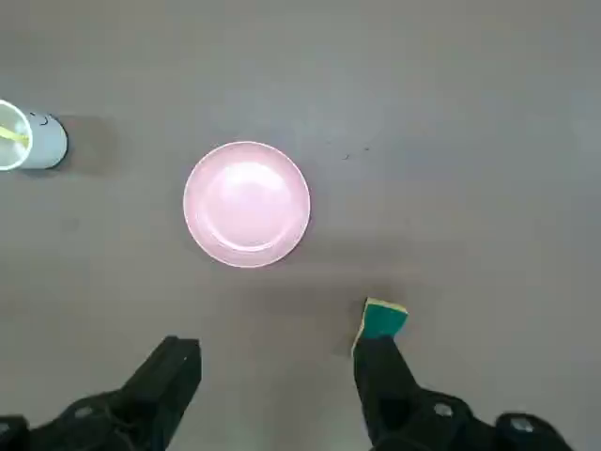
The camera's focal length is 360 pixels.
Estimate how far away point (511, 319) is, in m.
0.620
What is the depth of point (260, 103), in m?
0.569
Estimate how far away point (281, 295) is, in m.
0.615
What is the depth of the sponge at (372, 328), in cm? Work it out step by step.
Physical size ≈ 5.7 cm
Edges: (360, 325), (393, 335)
Size in the image = √((393 - 360)² + (335 - 325)²) = 34 px
Depth = focal length · physical size / size in the image = 360 · 5.7 / 34 = 60.4 cm
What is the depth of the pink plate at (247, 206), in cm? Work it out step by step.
Physical size ≈ 19.8 cm
Edges: (183, 204), (309, 204)
Size in the image = 309 - 183 = 126 px
Depth = focal length · physical size / size in the image = 360 · 19.8 / 126 = 56.6 cm
